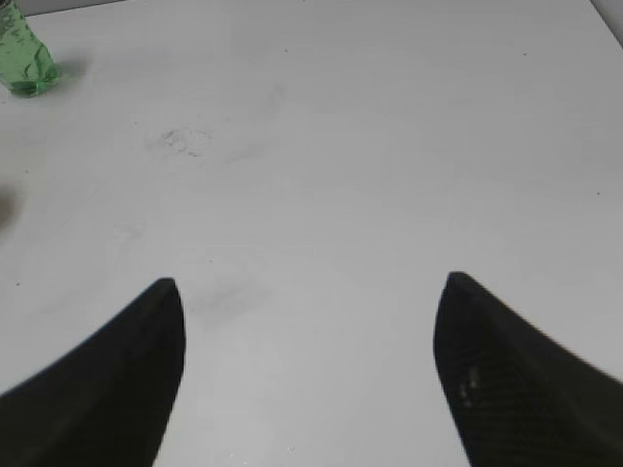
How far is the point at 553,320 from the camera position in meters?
0.336

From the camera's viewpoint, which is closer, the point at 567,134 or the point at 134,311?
the point at 134,311

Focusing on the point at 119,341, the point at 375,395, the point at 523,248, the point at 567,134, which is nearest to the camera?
the point at 119,341

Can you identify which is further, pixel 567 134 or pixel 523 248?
pixel 567 134

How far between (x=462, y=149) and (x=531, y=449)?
37.3cm

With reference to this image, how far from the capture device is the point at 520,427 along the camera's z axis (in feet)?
0.278

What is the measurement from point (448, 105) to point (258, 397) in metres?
0.298

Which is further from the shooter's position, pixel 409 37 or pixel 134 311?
pixel 409 37

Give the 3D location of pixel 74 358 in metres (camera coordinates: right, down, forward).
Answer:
(-0.038, 0.020, 0.084)

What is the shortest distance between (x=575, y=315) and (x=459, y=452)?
0.118m

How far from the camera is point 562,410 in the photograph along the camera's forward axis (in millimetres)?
72

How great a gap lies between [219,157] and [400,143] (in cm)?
16.2

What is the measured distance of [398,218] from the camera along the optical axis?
1.306ft

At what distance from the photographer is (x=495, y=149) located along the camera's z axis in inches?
16.61

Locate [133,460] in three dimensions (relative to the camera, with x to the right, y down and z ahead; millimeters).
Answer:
(-30, 38, 89)

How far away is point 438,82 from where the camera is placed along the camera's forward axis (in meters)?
0.477

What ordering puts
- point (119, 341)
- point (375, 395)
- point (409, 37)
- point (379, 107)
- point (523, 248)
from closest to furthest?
point (119, 341) → point (375, 395) → point (523, 248) → point (379, 107) → point (409, 37)

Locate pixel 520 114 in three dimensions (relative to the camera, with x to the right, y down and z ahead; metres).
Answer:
(0.181, -0.104, 0.440)

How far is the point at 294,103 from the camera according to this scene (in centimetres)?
49.1

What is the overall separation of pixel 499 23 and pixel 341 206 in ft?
0.902

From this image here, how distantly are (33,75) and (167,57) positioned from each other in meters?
0.142

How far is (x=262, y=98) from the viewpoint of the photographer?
50.2 centimetres

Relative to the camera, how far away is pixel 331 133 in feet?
1.512
